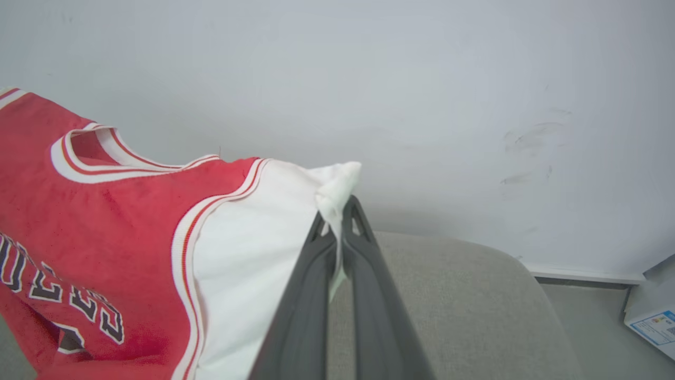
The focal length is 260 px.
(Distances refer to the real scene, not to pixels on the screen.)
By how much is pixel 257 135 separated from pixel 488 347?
460 mm

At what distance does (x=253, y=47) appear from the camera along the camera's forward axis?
367 millimetres

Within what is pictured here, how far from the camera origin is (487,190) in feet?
1.724

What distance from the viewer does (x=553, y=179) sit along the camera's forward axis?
1.625 feet

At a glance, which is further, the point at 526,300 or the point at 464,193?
the point at 464,193

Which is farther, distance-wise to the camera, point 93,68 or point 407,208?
point 407,208

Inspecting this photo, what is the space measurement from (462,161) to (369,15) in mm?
301

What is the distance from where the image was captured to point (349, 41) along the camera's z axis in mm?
355

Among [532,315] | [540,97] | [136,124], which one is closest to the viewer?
[532,315]

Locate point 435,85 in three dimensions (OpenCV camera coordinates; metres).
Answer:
(0.151, -0.154, 0.388)

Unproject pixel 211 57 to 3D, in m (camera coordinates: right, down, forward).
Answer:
(-0.186, -0.193, 0.380)

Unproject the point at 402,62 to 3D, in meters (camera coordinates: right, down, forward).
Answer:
(0.095, -0.180, 0.369)

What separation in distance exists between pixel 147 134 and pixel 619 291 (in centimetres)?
112.4

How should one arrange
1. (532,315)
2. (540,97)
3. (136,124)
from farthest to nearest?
1. (136,124)
2. (540,97)
3. (532,315)

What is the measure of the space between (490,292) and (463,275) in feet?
0.125

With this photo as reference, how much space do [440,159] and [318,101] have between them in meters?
0.248

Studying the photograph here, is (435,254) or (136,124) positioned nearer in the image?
(435,254)

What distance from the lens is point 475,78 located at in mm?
377

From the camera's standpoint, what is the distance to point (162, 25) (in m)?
0.352

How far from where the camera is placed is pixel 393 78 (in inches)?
15.17

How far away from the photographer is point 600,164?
1.523 feet

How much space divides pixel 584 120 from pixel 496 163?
14.6cm

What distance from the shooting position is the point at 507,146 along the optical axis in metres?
0.452
